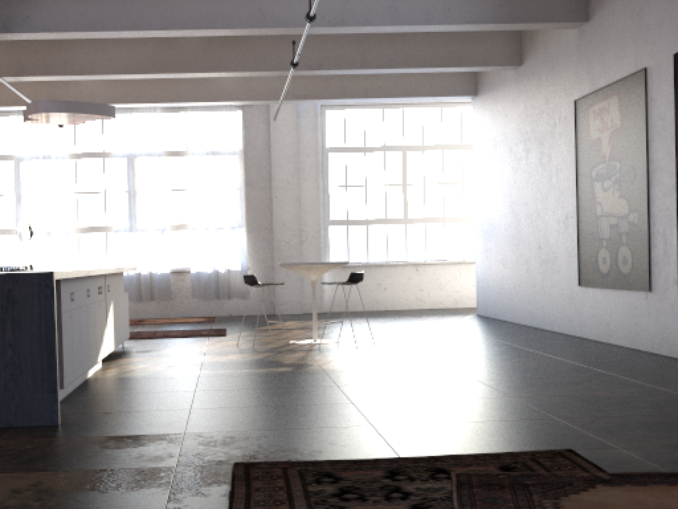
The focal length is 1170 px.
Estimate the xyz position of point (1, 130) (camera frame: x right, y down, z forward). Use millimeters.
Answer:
(-6010, -2204, 20770)

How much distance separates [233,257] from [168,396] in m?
12.3

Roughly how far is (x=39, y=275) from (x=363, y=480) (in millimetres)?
3048

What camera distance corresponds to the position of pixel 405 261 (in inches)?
851

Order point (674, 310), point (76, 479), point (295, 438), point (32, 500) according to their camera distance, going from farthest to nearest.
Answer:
point (674, 310), point (295, 438), point (76, 479), point (32, 500)

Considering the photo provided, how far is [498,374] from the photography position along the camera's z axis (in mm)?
9605

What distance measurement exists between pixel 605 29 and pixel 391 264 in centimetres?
956

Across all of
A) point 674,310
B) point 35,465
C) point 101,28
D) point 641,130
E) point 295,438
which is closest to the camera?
point 35,465

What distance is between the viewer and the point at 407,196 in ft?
70.9

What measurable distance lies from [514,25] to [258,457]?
8299mm

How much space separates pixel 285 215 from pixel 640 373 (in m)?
12.2

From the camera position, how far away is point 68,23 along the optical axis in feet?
40.8

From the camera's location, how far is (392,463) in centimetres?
556

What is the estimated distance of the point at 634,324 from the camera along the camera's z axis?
460 inches

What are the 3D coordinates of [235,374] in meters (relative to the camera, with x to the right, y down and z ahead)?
(-0.91, 1.05, 10.20)

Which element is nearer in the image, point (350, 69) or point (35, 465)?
point (35, 465)

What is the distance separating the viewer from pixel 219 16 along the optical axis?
12.6m

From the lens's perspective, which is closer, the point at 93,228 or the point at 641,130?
the point at 641,130

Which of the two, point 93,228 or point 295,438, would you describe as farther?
point 93,228

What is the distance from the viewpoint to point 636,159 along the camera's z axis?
11.5m

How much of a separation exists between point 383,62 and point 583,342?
5020 millimetres

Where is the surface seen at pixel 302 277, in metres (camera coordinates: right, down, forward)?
(-0.66, 0.42, 21.16)

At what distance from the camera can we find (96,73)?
15.3 meters
